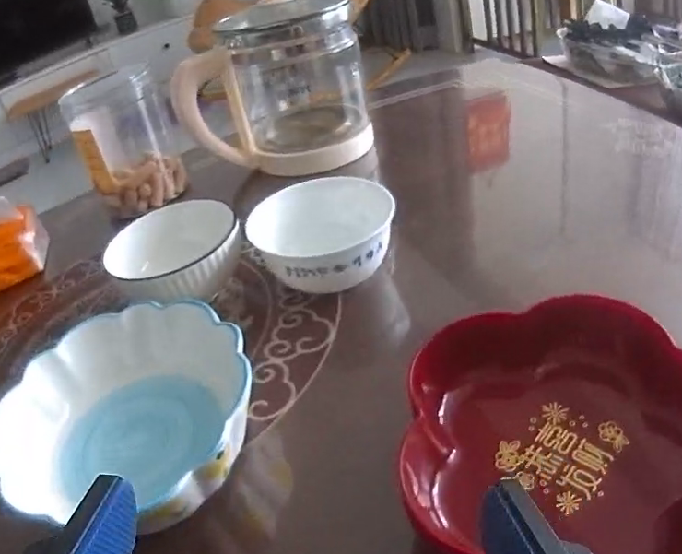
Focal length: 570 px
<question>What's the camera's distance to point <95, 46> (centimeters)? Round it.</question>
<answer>That's 255 centimeters.</answer>
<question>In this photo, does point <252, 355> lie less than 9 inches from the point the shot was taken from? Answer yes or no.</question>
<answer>no</answer>
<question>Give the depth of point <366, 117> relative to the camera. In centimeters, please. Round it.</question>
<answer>62 centimeters.</answer>
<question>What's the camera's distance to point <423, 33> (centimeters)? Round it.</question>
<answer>It's roughly 255 centimeters from the lens.</answer>
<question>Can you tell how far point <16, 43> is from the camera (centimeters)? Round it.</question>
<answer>About 237 centimeters.</answer>
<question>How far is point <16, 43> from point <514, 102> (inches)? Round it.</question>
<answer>Best guess: 105 inches.</answer>
